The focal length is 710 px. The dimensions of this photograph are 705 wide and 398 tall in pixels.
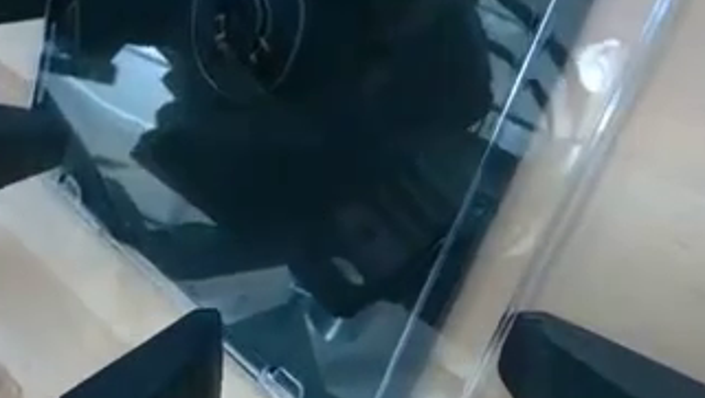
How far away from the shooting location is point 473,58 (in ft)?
0.336

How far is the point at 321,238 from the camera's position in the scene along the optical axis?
4.74 inches

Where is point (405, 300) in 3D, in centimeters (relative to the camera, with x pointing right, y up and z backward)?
(0.8, -1.6, -11.0)

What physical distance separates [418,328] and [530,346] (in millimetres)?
21

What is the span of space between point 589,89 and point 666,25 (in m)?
0.011

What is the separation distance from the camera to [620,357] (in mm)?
87

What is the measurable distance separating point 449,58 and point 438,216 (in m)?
0.023

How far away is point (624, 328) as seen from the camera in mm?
89

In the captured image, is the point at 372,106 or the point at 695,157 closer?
the point at 695,157

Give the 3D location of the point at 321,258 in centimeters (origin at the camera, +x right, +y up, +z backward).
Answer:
(-0.5, -1.0, -12.0)

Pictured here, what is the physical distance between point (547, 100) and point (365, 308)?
1.70 inches

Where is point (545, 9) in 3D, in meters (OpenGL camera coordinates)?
(0.025, 0.025, -0.095)

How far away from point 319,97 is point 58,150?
0.079m

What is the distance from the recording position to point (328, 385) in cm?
11.9

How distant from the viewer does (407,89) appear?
10.9 cm

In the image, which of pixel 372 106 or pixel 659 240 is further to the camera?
pixel 372 106

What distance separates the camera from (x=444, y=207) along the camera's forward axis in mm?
106

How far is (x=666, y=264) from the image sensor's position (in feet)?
0.282

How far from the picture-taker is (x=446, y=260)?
0.106m

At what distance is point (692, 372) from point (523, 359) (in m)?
0.020
